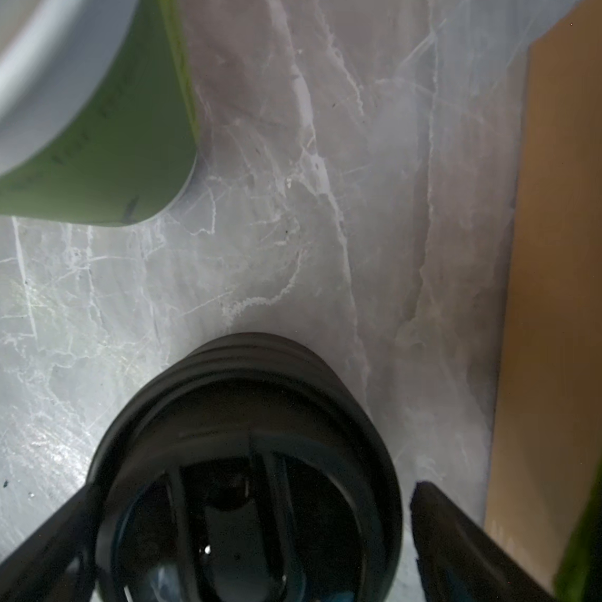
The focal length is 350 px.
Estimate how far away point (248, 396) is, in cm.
9.3
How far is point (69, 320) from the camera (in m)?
0.151
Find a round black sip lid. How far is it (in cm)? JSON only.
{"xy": [243, 475], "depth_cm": 8.3}
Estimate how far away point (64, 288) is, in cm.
15.1
